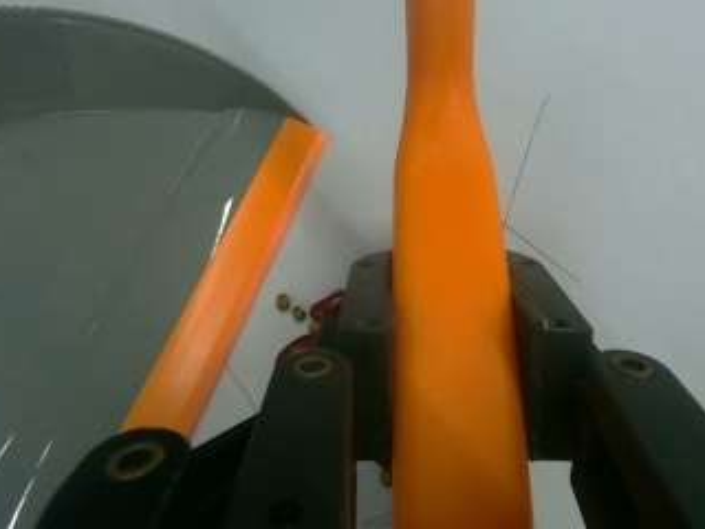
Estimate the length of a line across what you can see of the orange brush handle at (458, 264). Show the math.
Actual size ~ 2.2 cm
Opposite edges: (393, 267), (505, 262)
Apparent size = sqrt((505 - 393)**2 + (267 - 262)**2) = 112 px
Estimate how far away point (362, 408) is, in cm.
7.8
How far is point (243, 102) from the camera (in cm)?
19.0
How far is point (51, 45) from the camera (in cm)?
16.6
